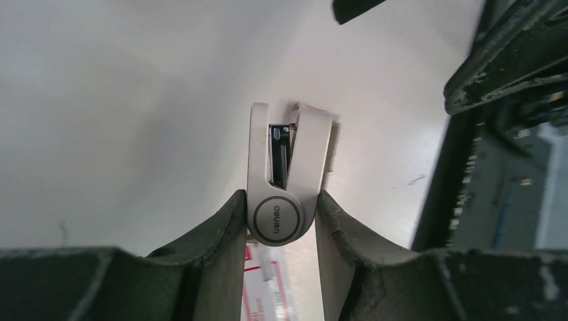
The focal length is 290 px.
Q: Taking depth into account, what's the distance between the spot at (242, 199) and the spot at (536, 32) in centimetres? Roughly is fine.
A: 12 cm.
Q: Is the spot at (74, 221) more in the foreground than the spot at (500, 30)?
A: No.
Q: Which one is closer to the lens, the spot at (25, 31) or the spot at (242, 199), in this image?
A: The spot at (242, 199).
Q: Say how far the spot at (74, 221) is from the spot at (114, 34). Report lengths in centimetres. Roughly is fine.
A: 12 cm.
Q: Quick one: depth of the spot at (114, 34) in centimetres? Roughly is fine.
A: 19 cm.
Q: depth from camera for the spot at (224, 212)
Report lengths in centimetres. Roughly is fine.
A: 11 cm.
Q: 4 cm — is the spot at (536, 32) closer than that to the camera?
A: No.
